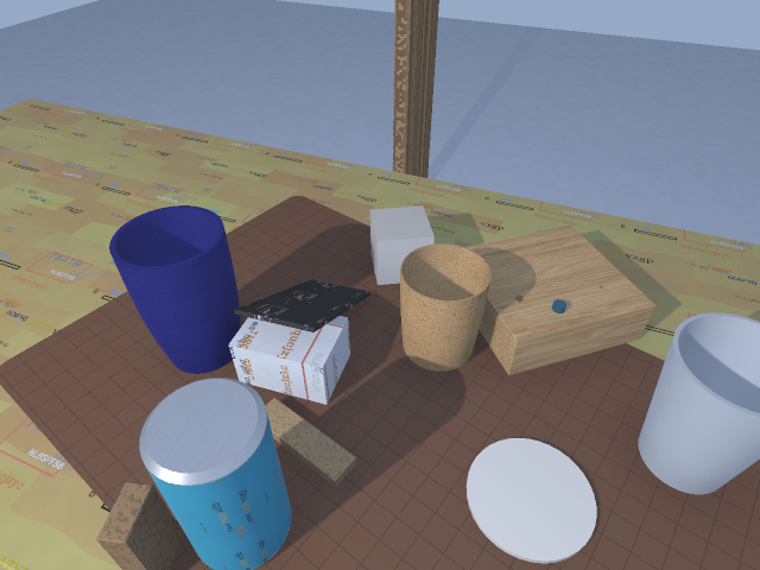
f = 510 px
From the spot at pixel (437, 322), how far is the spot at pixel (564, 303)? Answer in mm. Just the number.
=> 121
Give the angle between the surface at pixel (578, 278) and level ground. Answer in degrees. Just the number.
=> 0
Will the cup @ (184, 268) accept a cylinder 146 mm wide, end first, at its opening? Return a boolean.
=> false
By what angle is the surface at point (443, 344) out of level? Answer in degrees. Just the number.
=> 86
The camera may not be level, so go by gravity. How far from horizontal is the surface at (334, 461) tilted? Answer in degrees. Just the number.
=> 0
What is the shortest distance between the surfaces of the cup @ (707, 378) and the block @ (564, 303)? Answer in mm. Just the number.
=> 74
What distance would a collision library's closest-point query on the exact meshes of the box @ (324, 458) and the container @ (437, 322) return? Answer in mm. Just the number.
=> 106
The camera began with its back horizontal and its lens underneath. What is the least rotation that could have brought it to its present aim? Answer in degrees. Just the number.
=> 49
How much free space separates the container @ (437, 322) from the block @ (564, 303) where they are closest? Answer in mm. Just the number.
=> 9
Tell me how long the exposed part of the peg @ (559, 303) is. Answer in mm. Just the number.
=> 6
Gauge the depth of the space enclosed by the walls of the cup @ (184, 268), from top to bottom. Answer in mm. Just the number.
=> 125
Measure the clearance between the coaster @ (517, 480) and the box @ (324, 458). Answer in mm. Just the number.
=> 82
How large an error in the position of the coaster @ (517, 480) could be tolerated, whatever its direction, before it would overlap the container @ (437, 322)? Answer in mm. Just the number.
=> 78
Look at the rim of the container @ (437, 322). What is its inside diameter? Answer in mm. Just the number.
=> 72
